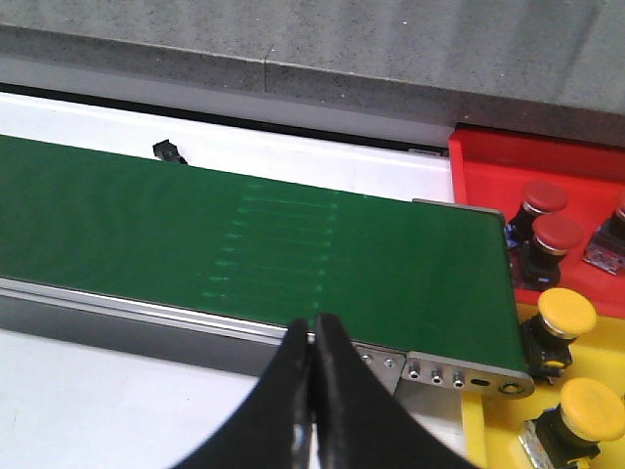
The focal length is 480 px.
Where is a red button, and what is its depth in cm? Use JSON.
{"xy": [548, 197], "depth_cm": 41.8}
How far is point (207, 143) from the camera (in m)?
0.574
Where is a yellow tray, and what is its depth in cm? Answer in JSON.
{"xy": [491, 420], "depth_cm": 35.0}
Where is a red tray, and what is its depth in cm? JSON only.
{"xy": [493, 161], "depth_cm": 57.1}
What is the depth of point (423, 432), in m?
0.069
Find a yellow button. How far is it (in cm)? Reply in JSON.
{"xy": [593, 410], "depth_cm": 28.0}
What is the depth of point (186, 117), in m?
0.610
